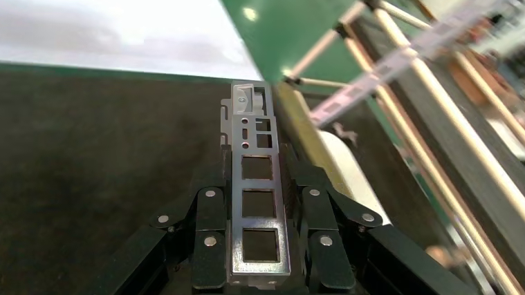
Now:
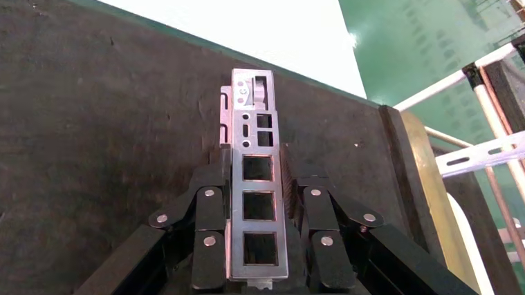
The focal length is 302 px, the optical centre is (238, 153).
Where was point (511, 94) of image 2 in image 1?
[370, 41]
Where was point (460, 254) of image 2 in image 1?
[337, 180]
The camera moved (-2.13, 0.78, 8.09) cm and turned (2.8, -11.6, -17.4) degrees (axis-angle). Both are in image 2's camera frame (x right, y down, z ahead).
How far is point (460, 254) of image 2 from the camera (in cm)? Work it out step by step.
In image 1: (337, 180)
Lens distortion: small
Without the rotation = (337, 180) rotated by (-2.8, 11.6, 17.4) degrees = (394, 239)
Disparity in x = 394 - 460 = -66 px
Pixels from centre = 394 - 238 = 156 px
Depth = (focal length · move right - pixels from centre · move ahead) / disparity = (302 · (-2.13) - 156 · 8.09) / (-66) = (-643.26 - 1262.04) / (-66) = -1905.3 / (-66) = 28.9 cm
